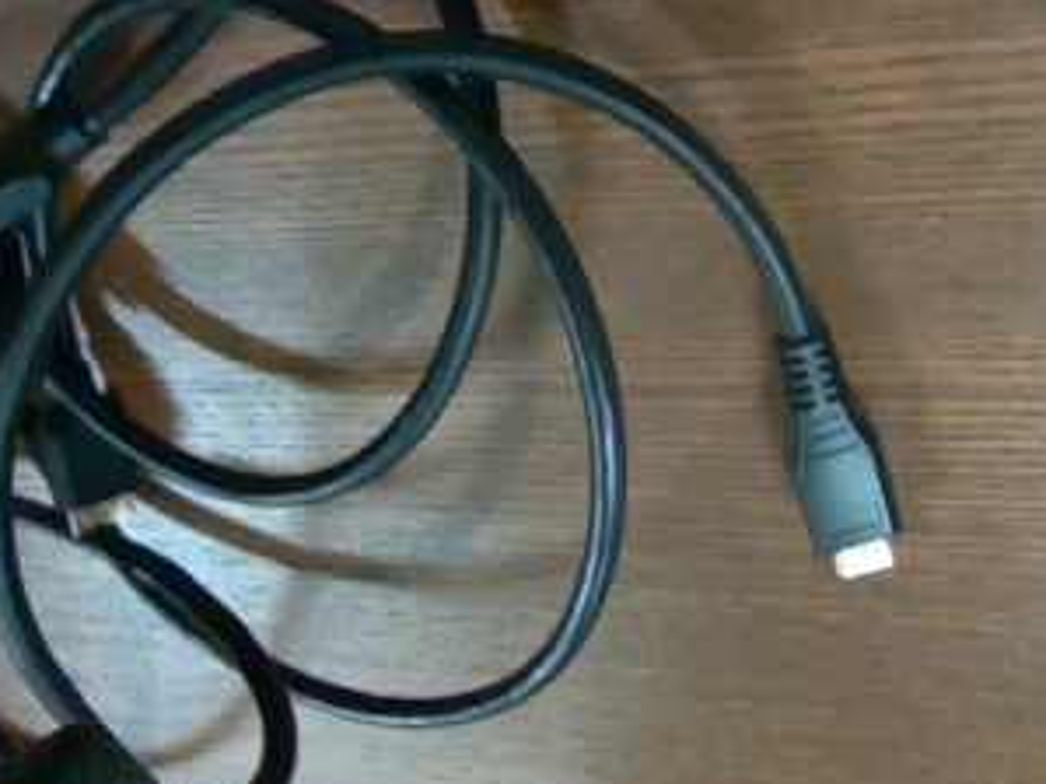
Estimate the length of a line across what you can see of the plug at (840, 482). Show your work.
True size ≈ 4.1 cm
Opposite edges: (804, 335), (863, 573)
Apparent size = √((863 - 804)² + (573 - 335)²) = 245 px
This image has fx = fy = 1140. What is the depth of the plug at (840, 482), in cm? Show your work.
Distance = focal length · true size / apparent size = 1140 · 4.1 / 245 = 19.1 cm
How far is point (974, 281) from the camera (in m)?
0.174
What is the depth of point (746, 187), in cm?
16.7
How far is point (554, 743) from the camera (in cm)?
24.7
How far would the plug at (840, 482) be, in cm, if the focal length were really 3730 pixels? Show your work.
Distance = focal length · true size / apparent size = 3730 · 4.1 / 245 = 62.4 cm
